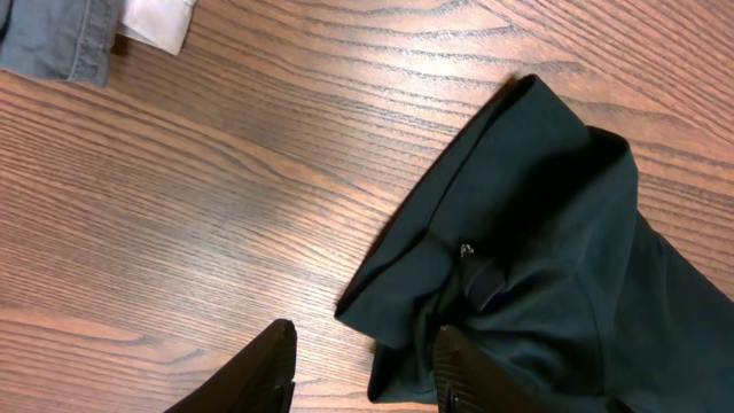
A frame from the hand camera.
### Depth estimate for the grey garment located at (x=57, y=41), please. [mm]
It's about 156 mm away.

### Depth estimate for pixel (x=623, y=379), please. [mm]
It's about 289 mm away.

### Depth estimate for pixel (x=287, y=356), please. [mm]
It's about 88 mm away.

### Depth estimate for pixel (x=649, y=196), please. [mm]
It's about 266 mm away.

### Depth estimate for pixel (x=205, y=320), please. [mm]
It's about 266 mm away.

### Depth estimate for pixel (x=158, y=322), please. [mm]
It's about 263 mm away.

